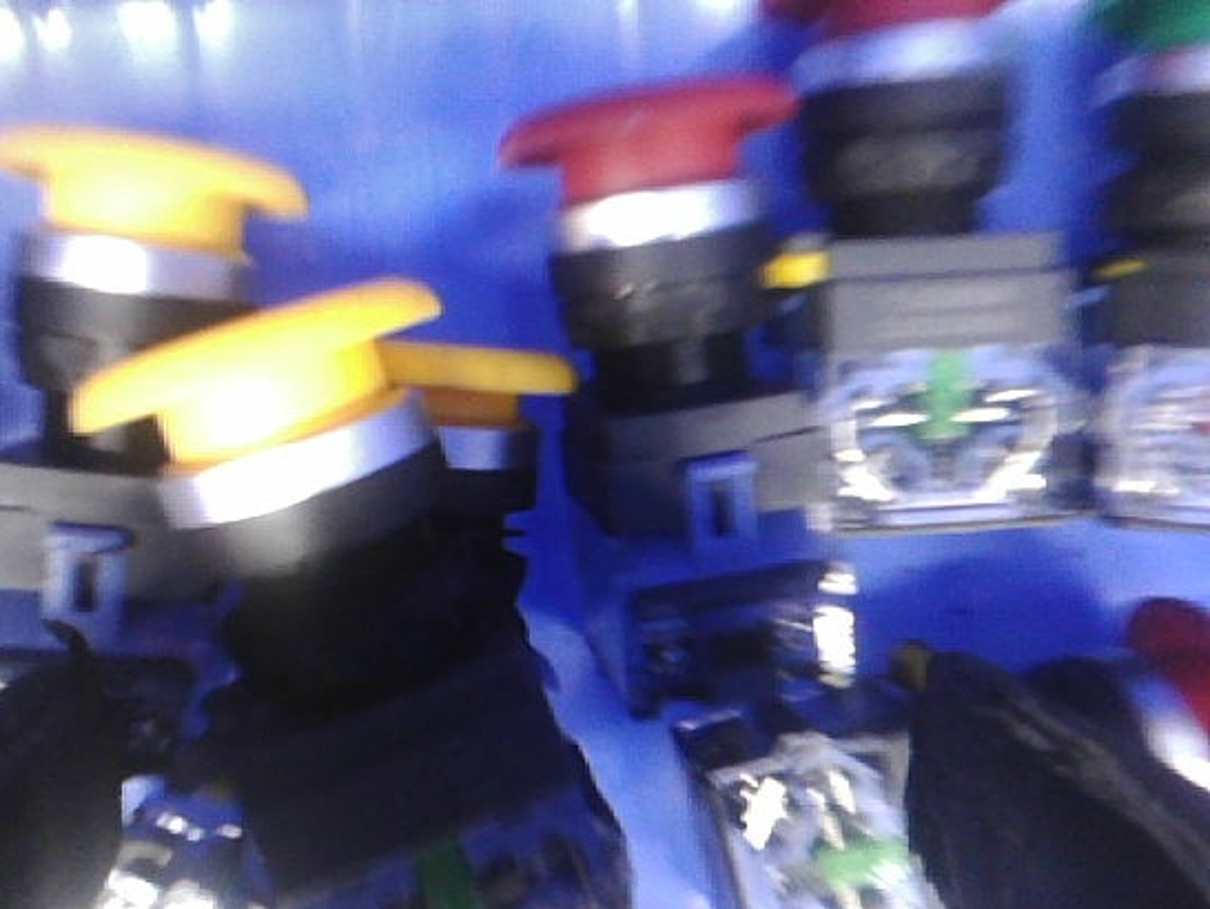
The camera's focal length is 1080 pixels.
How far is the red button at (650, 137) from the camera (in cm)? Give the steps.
True size ~ 3.6 cm
Endpoints: (503, 162), (791, 114)
Size in the image = sqrt((791 - 503)**2 + (162 - 114)**2) = 292 px
Depth = focal length * true size / size in the image = 1080 * 3.6 / 292 = 13.3 cm
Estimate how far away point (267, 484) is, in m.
0.103
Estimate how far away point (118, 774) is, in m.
0.099
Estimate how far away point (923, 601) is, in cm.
16.8
